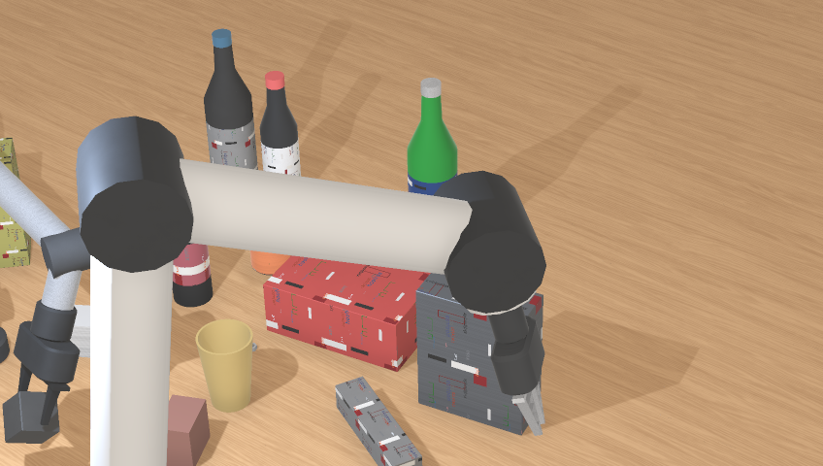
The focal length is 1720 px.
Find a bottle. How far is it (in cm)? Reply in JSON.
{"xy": [229, 110], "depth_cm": 269.4}
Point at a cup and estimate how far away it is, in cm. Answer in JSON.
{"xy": [226, 362], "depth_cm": 232.6}
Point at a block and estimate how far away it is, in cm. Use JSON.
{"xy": [186, 430], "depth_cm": 226.3}
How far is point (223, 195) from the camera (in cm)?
171.9
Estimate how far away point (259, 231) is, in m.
1.742
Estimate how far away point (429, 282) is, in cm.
229.7
